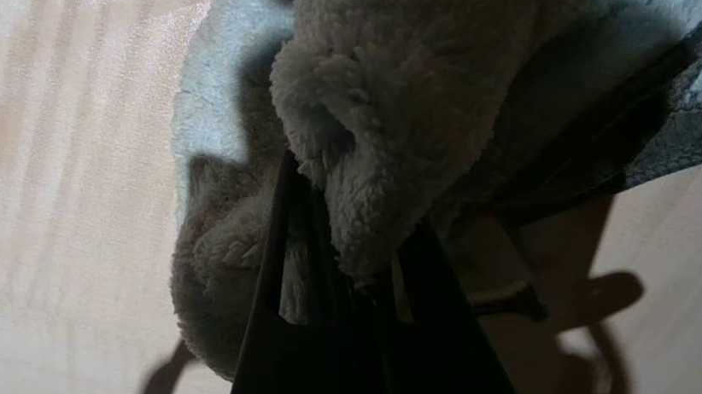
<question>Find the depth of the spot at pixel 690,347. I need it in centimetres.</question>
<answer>The camera is 19.9 centimetres from the spot at pixel 690,347.</answer>
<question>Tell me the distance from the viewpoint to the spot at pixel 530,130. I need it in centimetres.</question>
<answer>The camera is 13.9 centimetres from the spot at pixel 530,130.</answer>
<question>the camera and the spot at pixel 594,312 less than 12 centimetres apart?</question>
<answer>Nope.</answer>
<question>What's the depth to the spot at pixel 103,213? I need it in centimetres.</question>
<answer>Somewhere near 17.4 centimetres.</answer>
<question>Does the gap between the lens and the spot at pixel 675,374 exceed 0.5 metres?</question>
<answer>Nope.</answer>
